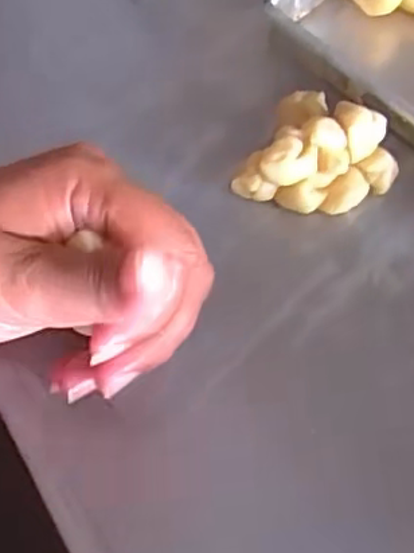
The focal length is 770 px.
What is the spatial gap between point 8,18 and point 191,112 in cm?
11.7

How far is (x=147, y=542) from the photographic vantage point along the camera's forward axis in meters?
0.28

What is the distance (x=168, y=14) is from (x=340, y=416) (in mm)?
237

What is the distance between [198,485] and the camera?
29.5cm

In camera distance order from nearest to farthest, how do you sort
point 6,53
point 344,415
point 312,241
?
1. point 344,415
2. point 312,241
3. point 6,53

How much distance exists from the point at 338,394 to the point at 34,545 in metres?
0.14

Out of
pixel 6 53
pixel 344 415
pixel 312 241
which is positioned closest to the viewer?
pixel 344 415

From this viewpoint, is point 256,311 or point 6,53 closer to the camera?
point 256,311

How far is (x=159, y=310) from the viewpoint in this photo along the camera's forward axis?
0.828ft

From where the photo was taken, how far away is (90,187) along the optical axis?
258 mm

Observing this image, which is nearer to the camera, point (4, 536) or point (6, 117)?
point (4, 536)

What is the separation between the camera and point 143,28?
41.0 centimetres

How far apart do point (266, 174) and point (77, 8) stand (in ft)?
0.52

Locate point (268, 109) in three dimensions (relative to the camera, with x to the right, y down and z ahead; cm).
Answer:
(3.0, -8.1, 37.2)

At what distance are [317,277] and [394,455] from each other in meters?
0.08

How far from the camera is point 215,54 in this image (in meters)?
0.40

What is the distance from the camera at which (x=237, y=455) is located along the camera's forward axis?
0.30 m

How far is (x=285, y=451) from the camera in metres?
0.30

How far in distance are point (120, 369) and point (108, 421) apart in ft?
0.17

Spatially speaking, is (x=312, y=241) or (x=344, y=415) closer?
(x=344, y=415)

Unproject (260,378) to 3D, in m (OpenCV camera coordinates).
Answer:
(0.022, 0.042, 0.317)

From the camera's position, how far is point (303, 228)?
34.9cm

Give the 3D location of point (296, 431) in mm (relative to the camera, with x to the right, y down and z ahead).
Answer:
(35, 61, 307)
